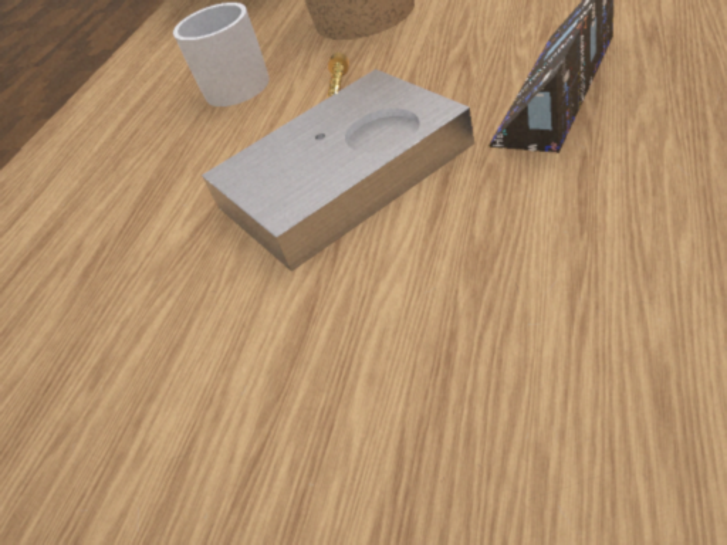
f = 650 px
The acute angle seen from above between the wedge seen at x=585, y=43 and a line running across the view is 63 degrees.
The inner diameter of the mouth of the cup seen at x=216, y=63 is 5 centimeters.
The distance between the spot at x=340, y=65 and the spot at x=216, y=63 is 9 centimeters.
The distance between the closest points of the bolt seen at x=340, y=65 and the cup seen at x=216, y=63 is 5 centimeters.
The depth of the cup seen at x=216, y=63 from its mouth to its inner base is 5 centimeters.
